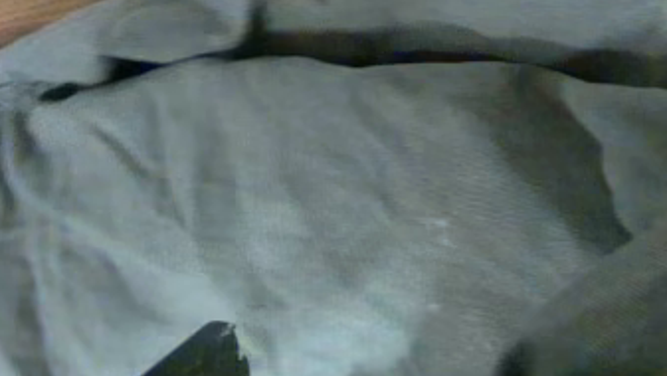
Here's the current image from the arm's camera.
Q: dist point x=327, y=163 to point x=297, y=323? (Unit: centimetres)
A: 4.8 centimetres
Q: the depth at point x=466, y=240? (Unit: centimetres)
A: 14.1 centimetres
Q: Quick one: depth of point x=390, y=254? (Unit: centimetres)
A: 15.5 centimetres
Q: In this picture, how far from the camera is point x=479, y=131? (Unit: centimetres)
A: 13.2 centimetres
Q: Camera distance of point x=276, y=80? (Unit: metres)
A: 0.157 metres
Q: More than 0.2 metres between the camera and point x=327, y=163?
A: no
